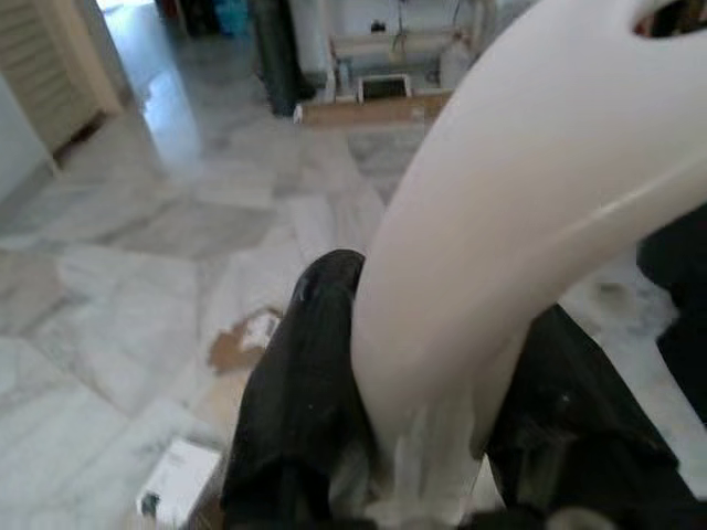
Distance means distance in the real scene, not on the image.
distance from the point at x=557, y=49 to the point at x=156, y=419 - 101.4 cm
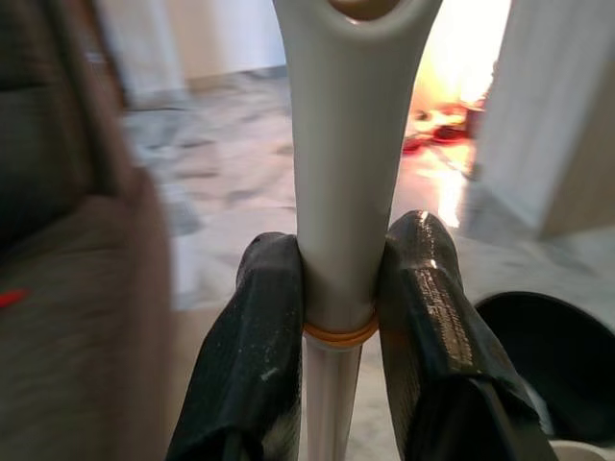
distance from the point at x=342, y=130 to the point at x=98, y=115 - 87.8 cm
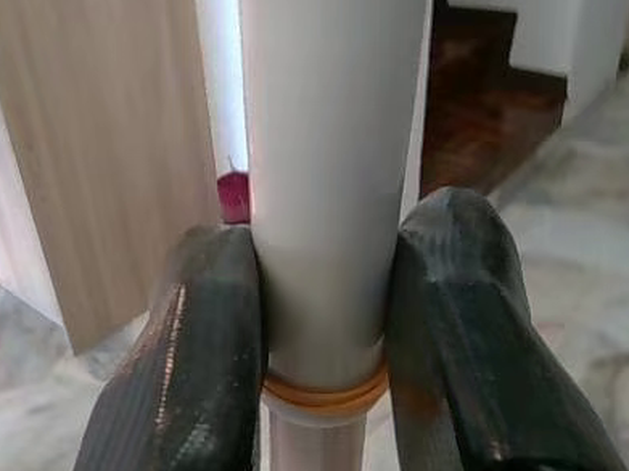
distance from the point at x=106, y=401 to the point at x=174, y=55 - 124.6 cm
